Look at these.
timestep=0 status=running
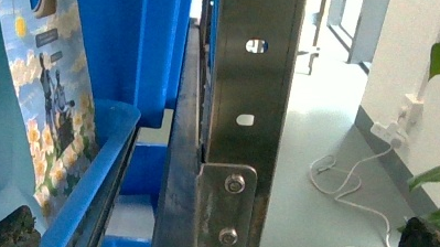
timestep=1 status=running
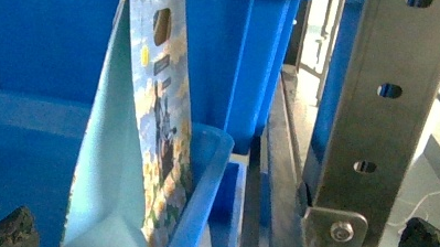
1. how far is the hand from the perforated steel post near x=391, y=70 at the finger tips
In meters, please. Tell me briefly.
About 0.174 m from the perforated steel post near x=391, y=70.
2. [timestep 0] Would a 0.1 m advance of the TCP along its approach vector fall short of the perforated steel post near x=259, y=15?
Yes.
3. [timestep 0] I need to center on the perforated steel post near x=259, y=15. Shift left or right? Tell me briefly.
My answer: right.
